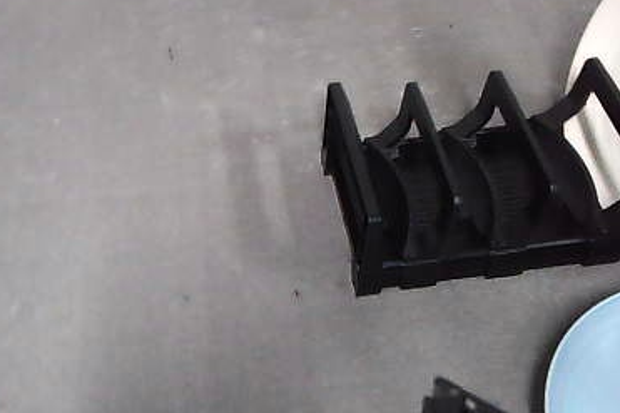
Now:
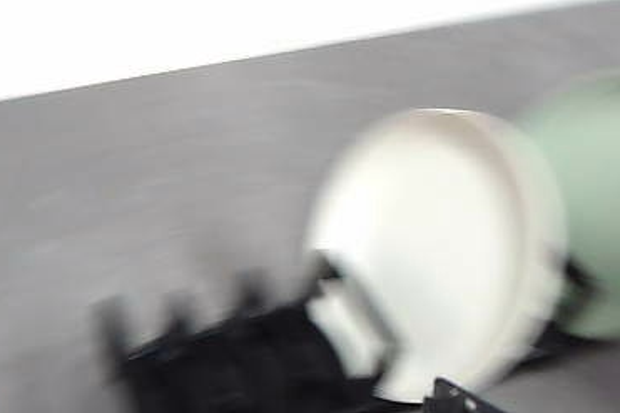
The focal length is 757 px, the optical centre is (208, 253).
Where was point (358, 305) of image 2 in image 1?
[615, 127]
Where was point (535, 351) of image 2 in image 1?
out of view
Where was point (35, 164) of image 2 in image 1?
out of view
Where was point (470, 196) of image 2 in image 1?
out of view
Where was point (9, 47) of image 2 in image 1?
out of view
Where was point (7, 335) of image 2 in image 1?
[226, 111]
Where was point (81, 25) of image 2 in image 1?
out of view
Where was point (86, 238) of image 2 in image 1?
[312, 23]
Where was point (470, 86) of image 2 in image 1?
out of view
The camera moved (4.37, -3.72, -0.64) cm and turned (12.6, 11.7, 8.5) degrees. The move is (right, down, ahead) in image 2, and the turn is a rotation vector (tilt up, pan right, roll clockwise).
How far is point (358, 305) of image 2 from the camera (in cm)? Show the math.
Same point in image 1: (615, 127)
Lens distortion: small
With the camera's turn undone = (615, 127) rotated by (-12.6, -11.7, -8.5) degrees = (419, 256)
Disparity in x = 419 - 358 = 61 px
Pixels from centre = 419 - 208 = 211 px
Depth = (focal length · move right - pixels from centre · move ahead) / disparity = (757 · 4.37 - 211 · (-0.64)) / 61 = (3308.09 - (-135.04)) / 61 = 3443.13 / 61 = 56.4 cm
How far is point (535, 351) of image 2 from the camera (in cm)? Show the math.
Same point in image 1: out of view, so can't triangulate
Depth ≈ 55.3 cm
